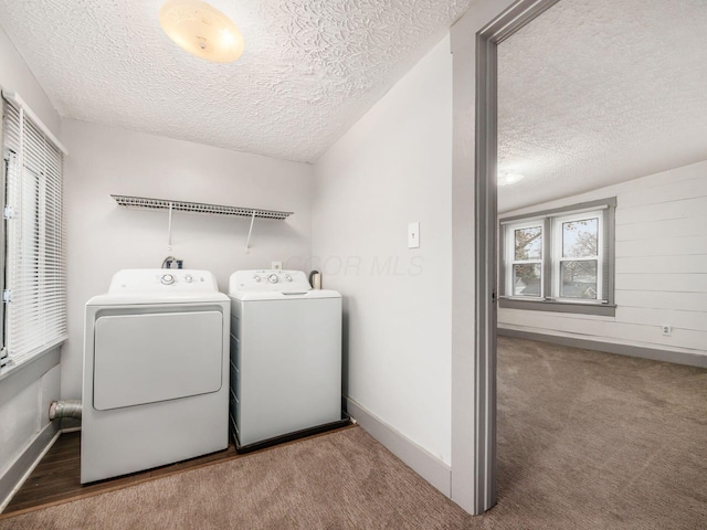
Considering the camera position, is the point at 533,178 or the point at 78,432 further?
the point at 533,178

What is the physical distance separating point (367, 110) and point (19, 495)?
9.27ft

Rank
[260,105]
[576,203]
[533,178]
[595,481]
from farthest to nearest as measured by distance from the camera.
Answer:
[576,203], [533,178], [260,105], [595,481]

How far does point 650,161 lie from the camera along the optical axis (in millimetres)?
3248

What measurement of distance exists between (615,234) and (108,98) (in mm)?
5737

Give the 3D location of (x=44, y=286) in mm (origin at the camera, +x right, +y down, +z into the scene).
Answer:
(-1862, 130, 1729)

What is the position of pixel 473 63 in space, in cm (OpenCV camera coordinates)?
(51, -86, 122)

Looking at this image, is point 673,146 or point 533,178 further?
point 533,178

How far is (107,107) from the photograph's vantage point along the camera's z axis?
1954mm

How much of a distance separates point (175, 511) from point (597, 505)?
1849mm

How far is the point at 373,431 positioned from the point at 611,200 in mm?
4587

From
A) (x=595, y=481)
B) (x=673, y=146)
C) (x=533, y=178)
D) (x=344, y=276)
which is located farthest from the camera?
(x=533, y=178)

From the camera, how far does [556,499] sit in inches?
51.1

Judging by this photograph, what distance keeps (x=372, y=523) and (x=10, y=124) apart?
2.46 metres

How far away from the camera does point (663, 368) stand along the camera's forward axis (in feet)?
10.9

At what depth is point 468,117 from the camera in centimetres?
124

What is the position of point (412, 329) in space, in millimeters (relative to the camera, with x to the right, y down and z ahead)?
(328, 359, 1594)

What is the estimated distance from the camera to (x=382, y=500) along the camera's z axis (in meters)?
1.29

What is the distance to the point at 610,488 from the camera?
4.52 feet

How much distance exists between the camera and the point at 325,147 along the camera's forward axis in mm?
2564

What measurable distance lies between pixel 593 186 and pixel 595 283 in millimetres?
1434

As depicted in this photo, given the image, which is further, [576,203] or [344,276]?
[576,203]

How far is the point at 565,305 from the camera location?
452 centimetres
